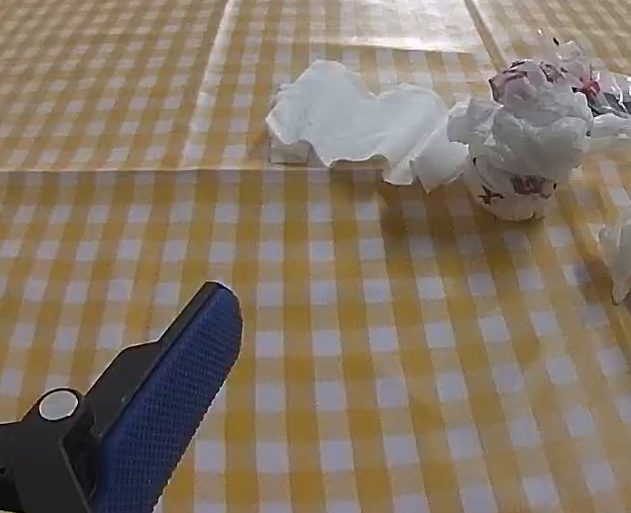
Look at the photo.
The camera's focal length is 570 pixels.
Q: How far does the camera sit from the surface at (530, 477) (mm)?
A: 175 mm
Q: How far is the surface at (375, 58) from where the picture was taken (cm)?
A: 34.1 cm
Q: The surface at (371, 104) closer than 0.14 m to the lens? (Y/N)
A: N
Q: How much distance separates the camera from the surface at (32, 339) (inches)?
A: 8.5 in
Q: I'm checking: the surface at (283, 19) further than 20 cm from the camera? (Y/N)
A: Y
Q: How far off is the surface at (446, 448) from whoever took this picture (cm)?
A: 18.5 cm
